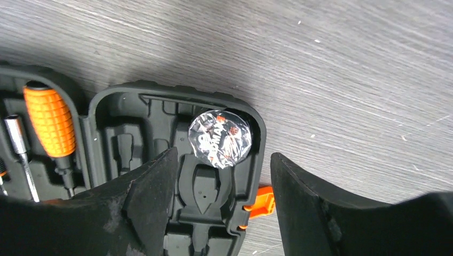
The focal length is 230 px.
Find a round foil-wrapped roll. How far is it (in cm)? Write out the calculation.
Location: (219, 130)
Edges: (190, 125), (248, 151)
Size in the image = √((248 − 190)² + (151 − 125)²) = 64 px
True size ≈ 5.4 cm
Distance = focal length × true size / size in the image = 230 × 5.4 / 64 = 19.4 cm
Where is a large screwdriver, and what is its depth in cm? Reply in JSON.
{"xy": [47, 109], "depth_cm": 17.4}
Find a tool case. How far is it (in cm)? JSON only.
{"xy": [132, 122], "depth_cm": 20.0}
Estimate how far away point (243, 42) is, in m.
0.187
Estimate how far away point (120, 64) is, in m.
0.192
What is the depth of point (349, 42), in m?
0.189
